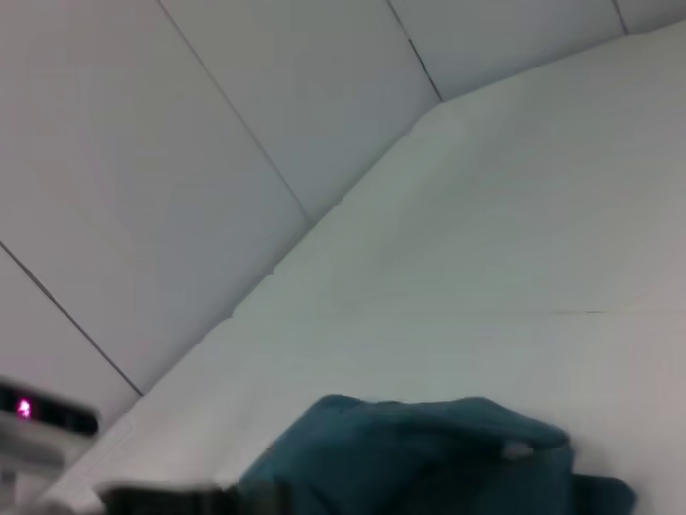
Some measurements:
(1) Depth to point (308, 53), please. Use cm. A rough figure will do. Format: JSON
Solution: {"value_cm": 109}
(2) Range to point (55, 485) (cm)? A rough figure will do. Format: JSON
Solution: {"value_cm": 82}
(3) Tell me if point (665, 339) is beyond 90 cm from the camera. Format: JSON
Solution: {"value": false}
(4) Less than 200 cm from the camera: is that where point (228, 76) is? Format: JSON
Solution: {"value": true}
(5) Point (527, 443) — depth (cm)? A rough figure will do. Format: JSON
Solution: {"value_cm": 40}
